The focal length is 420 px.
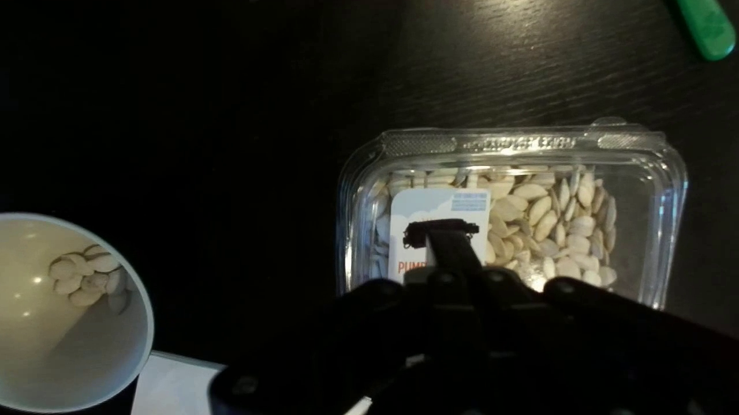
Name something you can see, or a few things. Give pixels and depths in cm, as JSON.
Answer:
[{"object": "lunchbox", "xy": [540, 225], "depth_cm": 25.1}]

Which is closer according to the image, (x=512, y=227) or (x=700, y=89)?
(x=512, y=227)

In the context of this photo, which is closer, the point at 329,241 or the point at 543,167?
the point at 543,167

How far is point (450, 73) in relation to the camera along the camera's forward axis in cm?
26.5

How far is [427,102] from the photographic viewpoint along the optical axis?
0.269 m

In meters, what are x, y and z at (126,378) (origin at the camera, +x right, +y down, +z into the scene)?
(-0.133, 0.093, 0.231)

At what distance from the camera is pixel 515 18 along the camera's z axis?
26.0cm

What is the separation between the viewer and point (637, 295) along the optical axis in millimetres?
272

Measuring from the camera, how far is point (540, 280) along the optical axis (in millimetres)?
256

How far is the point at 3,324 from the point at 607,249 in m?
0.360

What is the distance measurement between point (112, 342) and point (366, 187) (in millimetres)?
186

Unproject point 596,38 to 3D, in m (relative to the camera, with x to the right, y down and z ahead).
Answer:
(0.141, -0.108, 0.266)

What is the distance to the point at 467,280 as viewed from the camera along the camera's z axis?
0.133 m

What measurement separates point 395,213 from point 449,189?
0.030 meters

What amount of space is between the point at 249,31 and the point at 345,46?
0.057 metres

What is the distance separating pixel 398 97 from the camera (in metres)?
0.267

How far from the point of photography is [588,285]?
121 millimetres
